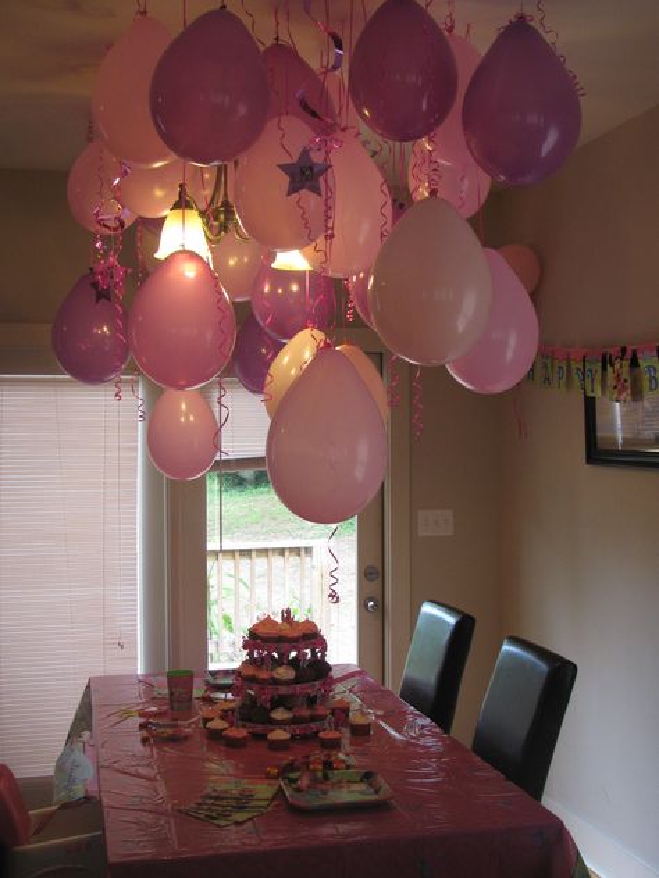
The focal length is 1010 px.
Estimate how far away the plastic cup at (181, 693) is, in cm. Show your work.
Edges: (180, 669), (180, 713)
Real size ≈ 11.9 cm
Size in pixels = 713 − 669 = 44 px
Distance = focal length × real size ÷ size in pixels = 1010 × 11.9 ÷ 44 = 273.2 cm
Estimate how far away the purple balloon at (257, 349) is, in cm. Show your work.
Edges: (251, 313), (261, 394)
Real size ≈ 22.0 cm
Size in pixels = √((261 − 251)² + (394 − 313)²) = 82 px
Distance = focal length × real size ÷ size in pixels = 1010 × 22.0 ÷ 82 = 271.0 cm
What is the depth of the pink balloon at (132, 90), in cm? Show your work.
Edges: (141, 13), (145, 168)
Real size ≈ 29.8 cm
Size in pixels = √((145 − 141)² + (168 − 13)²) = 155 px
Distance = focal length × real size ÷ size in pixels = 1010 × 29.8 ÷ 155 = 194.2 cm
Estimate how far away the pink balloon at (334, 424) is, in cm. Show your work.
Edges: (326, 345), (326, 524)
Real size ≈ 30.7 cm
Size in pixels = 524 − 345 = 179 px
Distance = focal length × real size ÷ size in pixels = 1010 × 30.7 ÷ 179 = 173.2 cm
